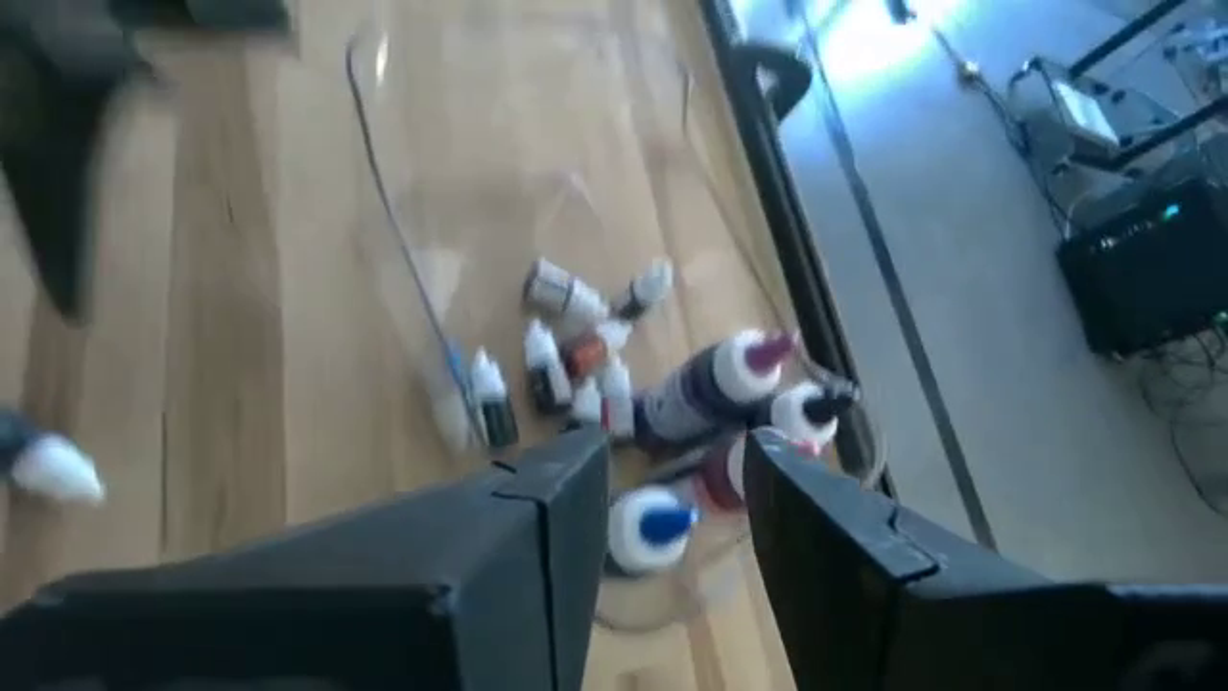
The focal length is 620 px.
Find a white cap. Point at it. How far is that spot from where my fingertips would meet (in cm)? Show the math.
Where the fingertips would meet: at (686, 450), depth ≈ 10.9 cm
White cap: at (52, 471), depth ≈ 21.9 cm
Ahead = object depth - fingertip depth = 21.9 - 10.9 = 11.0 cm
Right of the fingertips ≈ -21.5 cm
Down from the fingertips ≈ 2.7 cm
Total distance = sqrt(ahead^2 + right^2 + down^2) = sqrt(11.0^2 + (-21.5)^2 + 2.7^2) = 24.3 cm
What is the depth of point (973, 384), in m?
1.859
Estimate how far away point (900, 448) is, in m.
1.624
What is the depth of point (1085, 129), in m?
2.481
